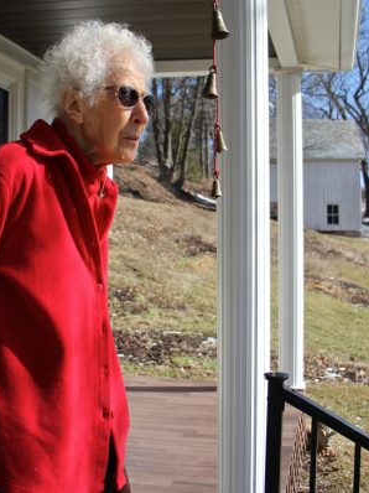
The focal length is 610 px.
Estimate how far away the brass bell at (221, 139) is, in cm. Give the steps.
Edges: (215, 126), (222, 152)
Actual size ≈ 8.8 cm
Apparent size = √((222 − 215)² + (152 − 126)²) = 27 px
Distance = focal length × actual size / apparent size = 610 × 8.8 / 27 = 198.8 cm
